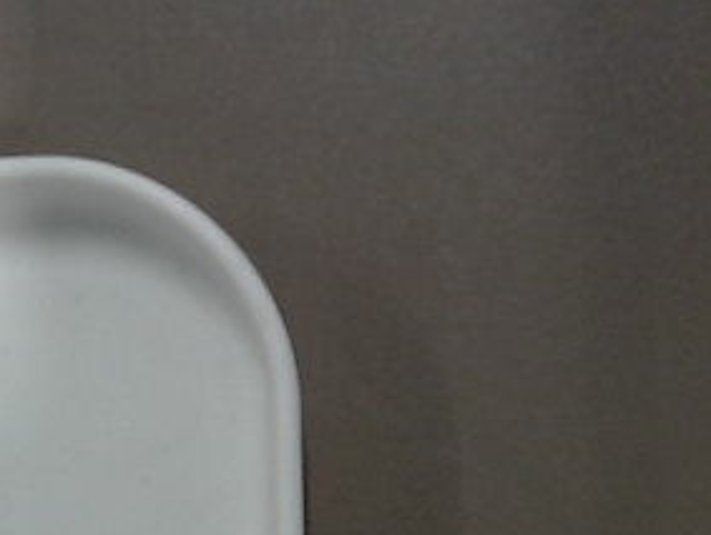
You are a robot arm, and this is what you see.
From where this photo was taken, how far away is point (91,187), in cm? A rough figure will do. 16 cm from the camera.
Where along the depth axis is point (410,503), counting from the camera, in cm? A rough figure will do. 16 cm, roughly.
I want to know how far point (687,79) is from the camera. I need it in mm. The depth is 158 mm.
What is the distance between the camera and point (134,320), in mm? Approximately 159 mm.
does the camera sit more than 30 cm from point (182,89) no
